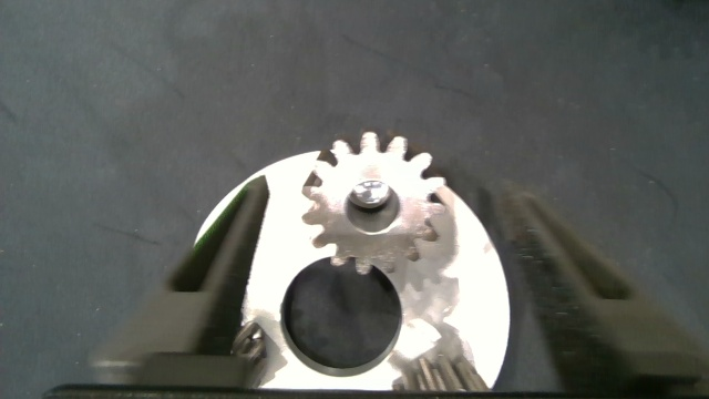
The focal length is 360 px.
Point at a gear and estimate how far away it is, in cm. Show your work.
Position in the image: (362, 227)
Endpoints: (373, 133), (373, 262)
Size in the image = 262 − 133 = 129 px
Physical size ≈ 4.0 cm
Distance from the camera = focal length × physical size / size in the image = 360 × 4.0 / 129 = 11.2 cm
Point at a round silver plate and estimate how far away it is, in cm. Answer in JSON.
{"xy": [449, 284], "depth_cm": 14.4}
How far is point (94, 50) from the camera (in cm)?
15.7
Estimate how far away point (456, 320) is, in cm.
14.4
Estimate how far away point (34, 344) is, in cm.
15.8
